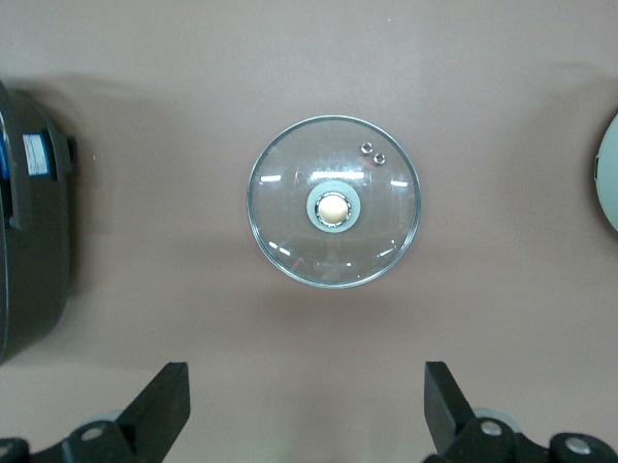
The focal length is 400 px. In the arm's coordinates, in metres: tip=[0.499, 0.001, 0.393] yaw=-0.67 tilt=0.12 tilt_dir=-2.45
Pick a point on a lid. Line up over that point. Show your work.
Lid: pixel (333, 190)
Spot straight below the gripper: (331, 212)
Gap right in the picture ~ 0.002 m
Gap up in the picture ~ 0.027 m
Picture right, in the arm's axes = (cos(yaw), sin(yaw)) = (cos(-0.67), sin(-0.67)) = (0.784, -0.621)
Picture up, in the arm's axes = (-sin(yaw), cos(yaw)) = (0.621, 0.784)
Move = gap right * picture right + gap up * picture up = 0.002 * (0.784, -0.621) + 0.027 * (0.621, 0.784) = (0.018, 0.020) m
Target = tip + move = (0.499, 0.001) + (0.018, 0.020) = (0.517, 0.021) m
Distance to move = sqrt(0.018**2 + 0.020**2) = 0.027 m
Lined up before moving (within 0.02 m)? 0.027 >= 0.02, so no
